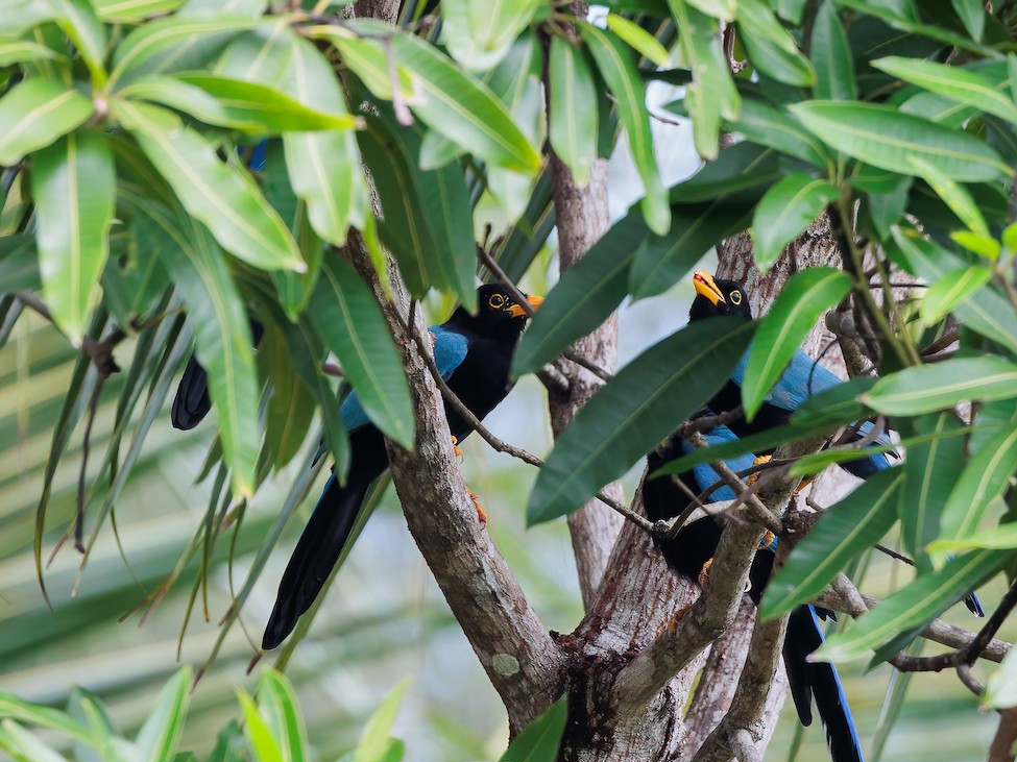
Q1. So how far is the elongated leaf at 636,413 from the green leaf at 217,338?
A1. 30.5 cm.

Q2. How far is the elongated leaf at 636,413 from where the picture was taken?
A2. 129.1 cm.

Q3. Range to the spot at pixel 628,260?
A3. 128.5 cm.

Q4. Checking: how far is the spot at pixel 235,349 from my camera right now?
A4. 114.5 cm.

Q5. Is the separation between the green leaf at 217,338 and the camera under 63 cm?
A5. No.

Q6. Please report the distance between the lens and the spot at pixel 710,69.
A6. 119.3 cm.

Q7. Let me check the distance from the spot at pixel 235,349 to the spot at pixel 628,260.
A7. 29.2 cm.

